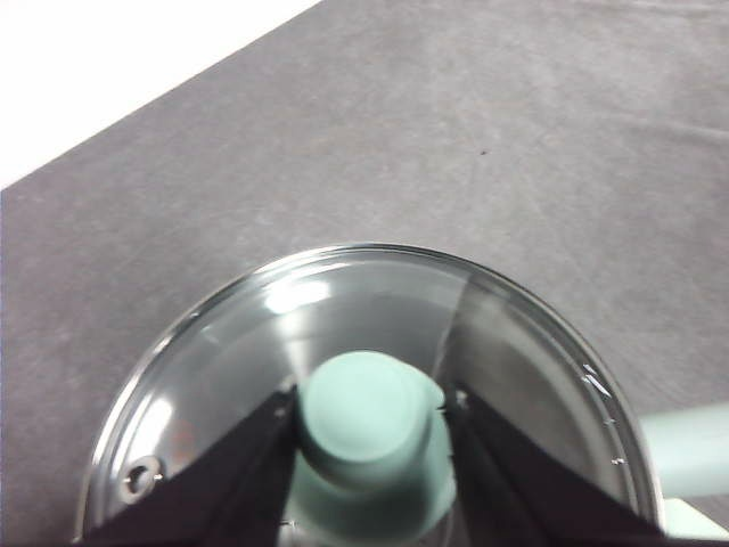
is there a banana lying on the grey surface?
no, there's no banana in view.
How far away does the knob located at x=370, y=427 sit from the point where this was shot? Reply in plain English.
Measured from the camera, the knob located at x=370, y=427 is 11.2 cm away.
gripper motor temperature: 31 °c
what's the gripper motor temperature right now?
31 °c
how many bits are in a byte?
eight bits
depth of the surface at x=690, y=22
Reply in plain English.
Seen from the camera, the surface at x=690, y=22 lies at a depth of 54.5 cm.
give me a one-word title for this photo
lid
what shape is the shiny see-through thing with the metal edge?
it's round.
